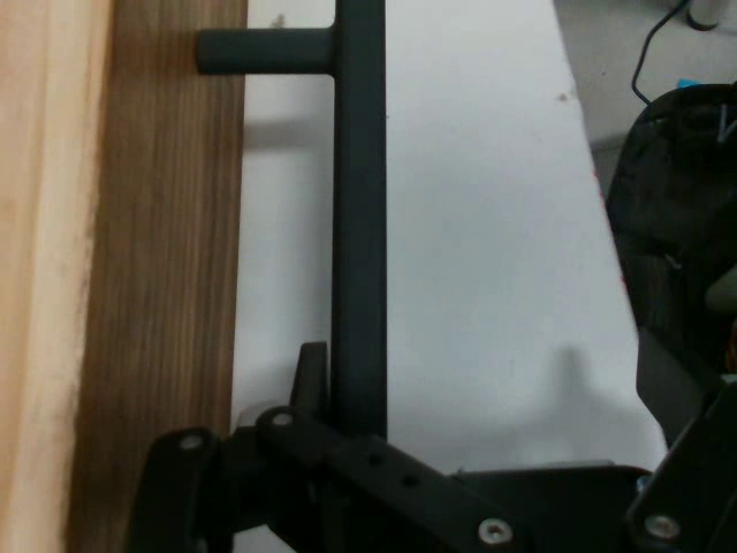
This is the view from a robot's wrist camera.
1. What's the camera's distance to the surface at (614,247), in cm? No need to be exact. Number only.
24
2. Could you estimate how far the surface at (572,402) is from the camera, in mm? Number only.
227
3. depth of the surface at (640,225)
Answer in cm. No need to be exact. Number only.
64
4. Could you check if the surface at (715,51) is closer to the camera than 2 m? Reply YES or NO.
YES
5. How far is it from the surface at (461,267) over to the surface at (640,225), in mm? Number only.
451
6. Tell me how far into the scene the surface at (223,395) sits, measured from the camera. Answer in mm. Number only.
230
